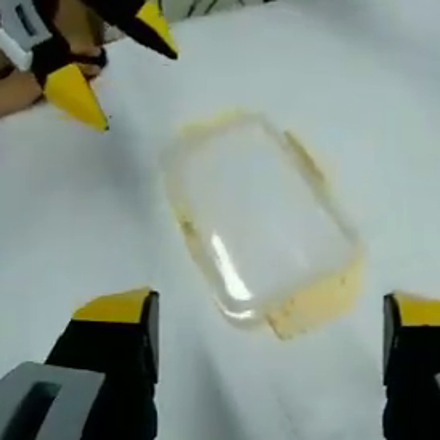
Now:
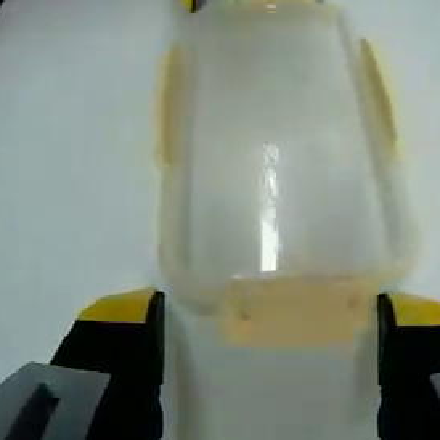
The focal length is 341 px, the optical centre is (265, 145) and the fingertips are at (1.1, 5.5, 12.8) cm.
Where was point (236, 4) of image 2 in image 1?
[187, 131]
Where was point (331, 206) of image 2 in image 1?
[305, 236]
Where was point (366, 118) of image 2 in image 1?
[304, 175]
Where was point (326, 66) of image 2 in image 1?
[268, 158]
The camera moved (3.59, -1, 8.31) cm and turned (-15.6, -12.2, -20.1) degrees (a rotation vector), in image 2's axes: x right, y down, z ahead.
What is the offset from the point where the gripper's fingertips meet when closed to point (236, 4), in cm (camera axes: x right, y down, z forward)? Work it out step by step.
Match in image 1: (187, 131)
Lens distortion: significant, but it mostly cancels in the depth
Without the rotation = (187, 131) rotated by (15.6, 12.2, 20.1) degrees = (284, 23)
Parallax in x = 284 - 236 = 48 px
Pixels from centre = 284 - 265 = 19 px
Depth = (focal length * move right - pixels from centre * move ahead) / parallax = (341 * 3.59 - 19 * 8.31) / 48 = (1224.19 - 157.89) / 48 = 1066.3 / 48 = 22.2 cm
Right of the camera ≈ -2.0 cm
Down from the camera ≈ -9.8 cm
Offset = (right, down, depth) - fingertips = (-2.0, -9.8, 22.2) - (1.1, 5.5, 12.8) = (-3.1, -15.3, 9.4) cm
Would closing now pinch that exact spot? no
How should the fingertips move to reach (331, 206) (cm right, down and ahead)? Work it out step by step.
Match in image 1: (305, 236)
Lens distortion: too large to triangulate
Depth by eye ≈ 15.1 cm
Right of the camera = (x - centre x) * depth / focal length = (331 - 265) * 15.1 / 341 = 2.9 cm
Down from the camera = (y - centre y) * depth / focal length = (206 - 145) * 15.1 / 341 = 2.7 cm
Offset = (right, down, depth) - fingertips = (2.9, 2.7, 15.1) - (1.1, 5.5, 12.8) = (1.8, -2.8, 2.3) cm
Would closing now pinch that exact spot? no
